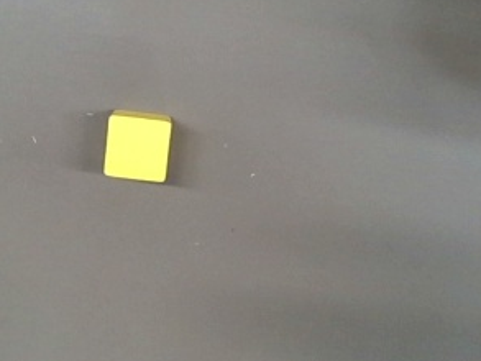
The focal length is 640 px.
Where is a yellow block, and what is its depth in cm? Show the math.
Location: (138, 137)
Opposite edges: (134, 180), (141, 113)
Size in pixels = √((141 − 134)² + (180 − 113)²) = 67 px
Physical size ≈ 5.3 cm
Distance = focal length × physical size ÷ size in pixels = 640 × 5.3 ÷ 67 = 50.6 cm
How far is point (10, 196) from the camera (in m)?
0.565
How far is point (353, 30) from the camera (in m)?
0.533
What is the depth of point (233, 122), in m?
0.549
